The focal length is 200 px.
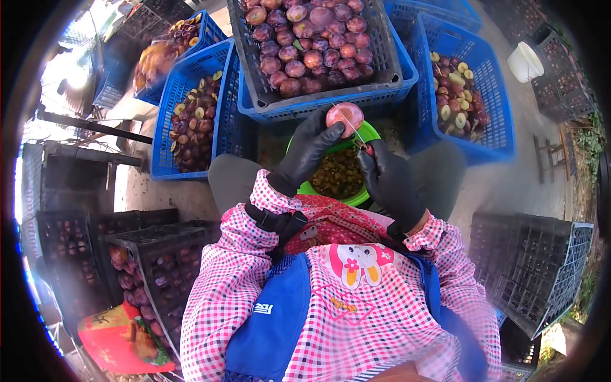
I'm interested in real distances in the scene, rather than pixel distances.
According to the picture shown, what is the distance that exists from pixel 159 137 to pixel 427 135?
0.981m

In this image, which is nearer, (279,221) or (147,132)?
(279,221)

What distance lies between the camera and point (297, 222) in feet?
1.146

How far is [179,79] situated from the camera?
0.621 metres

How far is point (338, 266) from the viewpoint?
283 mm

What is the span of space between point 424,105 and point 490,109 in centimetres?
35.6

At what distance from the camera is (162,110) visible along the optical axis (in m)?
0.579

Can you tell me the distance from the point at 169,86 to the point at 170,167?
37.0cm

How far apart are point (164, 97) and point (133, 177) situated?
829mm

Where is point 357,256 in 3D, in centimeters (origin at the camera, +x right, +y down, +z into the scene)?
(6.7, 9.4, 29.1)

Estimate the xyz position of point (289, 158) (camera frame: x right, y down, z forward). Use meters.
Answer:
(-0.039, -0.060, 0.299)

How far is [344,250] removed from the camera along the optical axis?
0.956ft

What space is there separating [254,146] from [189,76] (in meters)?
0.515

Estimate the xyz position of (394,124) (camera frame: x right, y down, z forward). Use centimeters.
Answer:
(32.2, -29.0, 70.4)

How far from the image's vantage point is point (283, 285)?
248mm

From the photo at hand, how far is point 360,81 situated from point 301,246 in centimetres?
47.3

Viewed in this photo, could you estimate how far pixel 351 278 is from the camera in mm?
266

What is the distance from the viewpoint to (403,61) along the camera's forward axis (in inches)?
16.87

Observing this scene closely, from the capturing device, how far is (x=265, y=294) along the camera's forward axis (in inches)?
9.22
